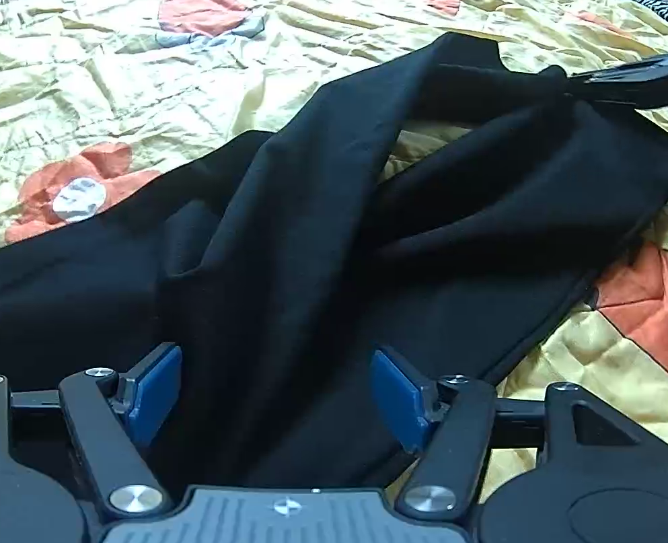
Prompt: In this picture, how far from the camera is the yellow flowered bedspread at pixel [157, 68]? Answer in a sentence.
Response: The z-distance from the camera to the yellow flowered bedspread at pixel [157, 68] is 13.6 inches.

Prompt: How far from the camera would you say the point at [118, 315] is? Answer in a sentence.
Response: The point at [118, 315] appears at a camera distance of 7.7 inches.

Prompt: The point at [96, 1] is further than the point at [241, 186] by how much? Answer in a sentence.
Response: Along the optical axis, the point at [96, 1] is offset behind the point at [241, 186] by 9.4 inches.

Prompt: The point at [366, 447] — depth? Answer in a sentence.
Response: The camera is separated from the point at [366, 447] by 6.8 inches.

